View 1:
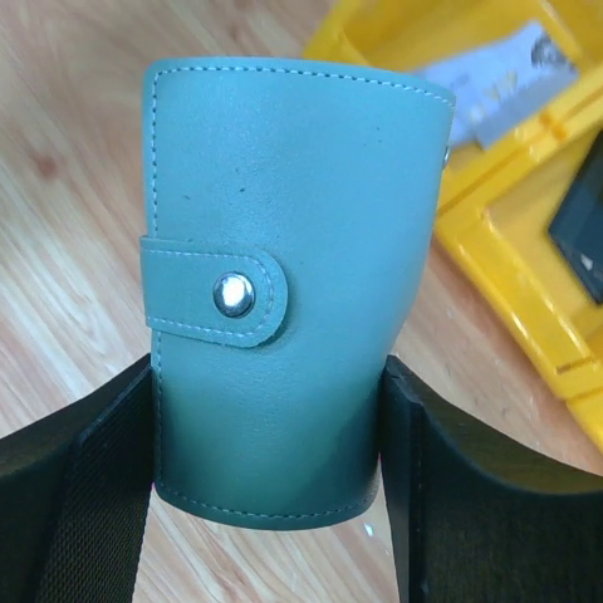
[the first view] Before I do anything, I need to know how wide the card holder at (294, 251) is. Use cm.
6.2
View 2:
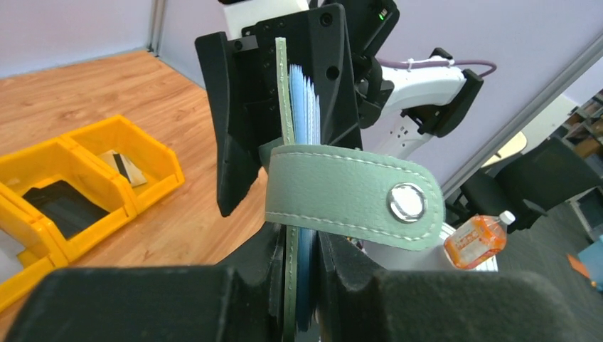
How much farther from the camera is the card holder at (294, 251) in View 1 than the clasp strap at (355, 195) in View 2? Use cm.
3.3
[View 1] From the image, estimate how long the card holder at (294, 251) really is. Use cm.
9.8
